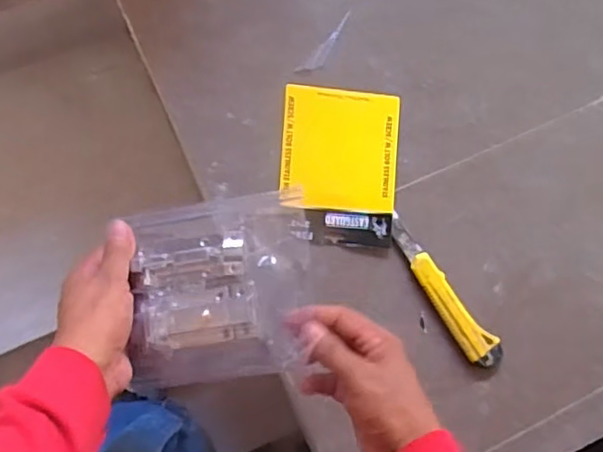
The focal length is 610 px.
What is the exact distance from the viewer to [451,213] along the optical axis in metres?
0.679

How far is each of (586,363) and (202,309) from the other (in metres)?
0.473

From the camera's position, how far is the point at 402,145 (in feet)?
2.191

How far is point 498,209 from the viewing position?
687 mm

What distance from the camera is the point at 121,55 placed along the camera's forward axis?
76.0cm

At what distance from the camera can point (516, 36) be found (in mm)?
724

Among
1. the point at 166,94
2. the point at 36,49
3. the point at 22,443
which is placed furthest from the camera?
the point at 36,49

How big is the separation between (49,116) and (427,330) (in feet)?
1.746

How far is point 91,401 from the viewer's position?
403 mm

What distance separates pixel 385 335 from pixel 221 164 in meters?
0.270

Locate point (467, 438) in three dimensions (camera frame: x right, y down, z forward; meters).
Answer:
(0.183, 0.234, 0.669)

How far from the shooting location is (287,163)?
0.643m

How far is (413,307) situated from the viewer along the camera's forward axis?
66.0 centimetres

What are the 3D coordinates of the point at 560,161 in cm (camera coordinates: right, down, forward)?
(30.7, -7.7, 71.4)

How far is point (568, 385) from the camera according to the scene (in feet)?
2.281

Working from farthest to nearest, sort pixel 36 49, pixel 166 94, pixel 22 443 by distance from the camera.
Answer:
pixel 36 49 > pixel 166 94 > pixel 22 443

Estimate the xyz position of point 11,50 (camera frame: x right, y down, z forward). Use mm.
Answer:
(-346, -210, 751)

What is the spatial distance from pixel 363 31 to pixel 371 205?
0.192m

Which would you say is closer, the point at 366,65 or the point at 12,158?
the point at 366,65

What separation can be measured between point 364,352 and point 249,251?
0.395ft

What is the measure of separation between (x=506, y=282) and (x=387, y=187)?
0.573 ft

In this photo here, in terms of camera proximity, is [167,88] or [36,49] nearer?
[167,88]
